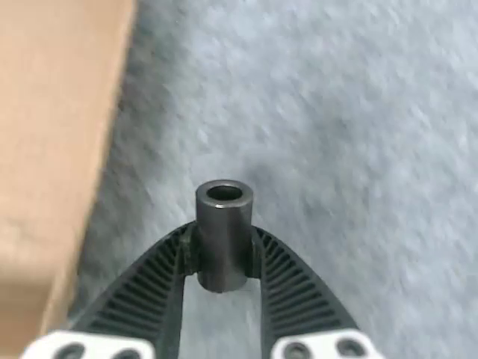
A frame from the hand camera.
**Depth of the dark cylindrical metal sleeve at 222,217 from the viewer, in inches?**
4.0

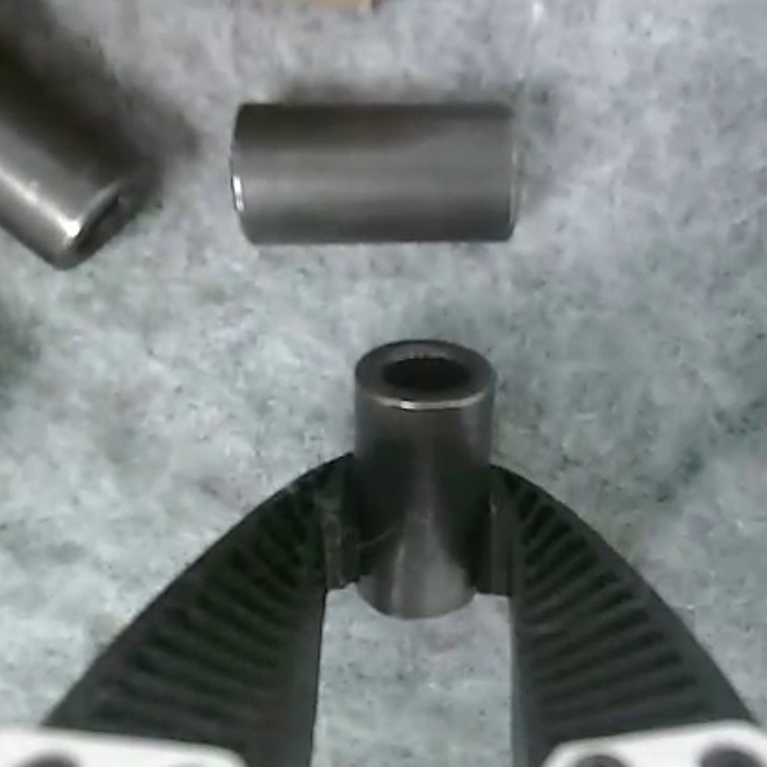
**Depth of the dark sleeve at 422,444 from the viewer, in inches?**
4.1

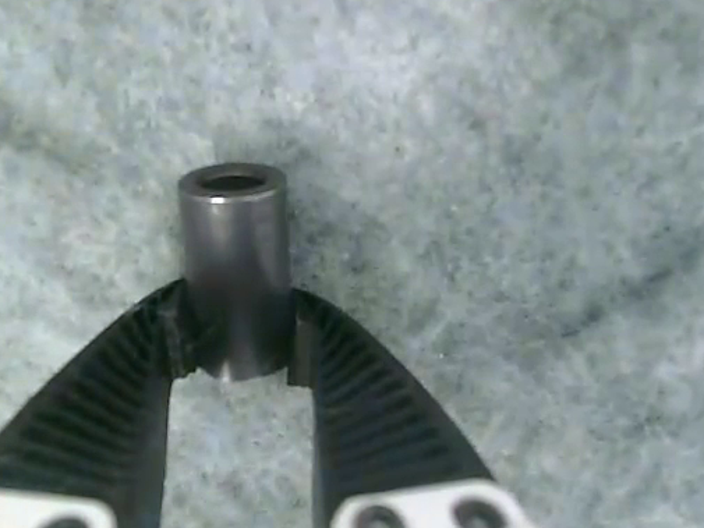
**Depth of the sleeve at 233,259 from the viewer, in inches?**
4.0

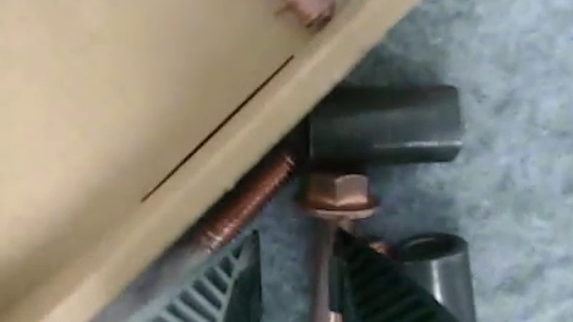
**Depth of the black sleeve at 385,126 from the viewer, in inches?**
4.9

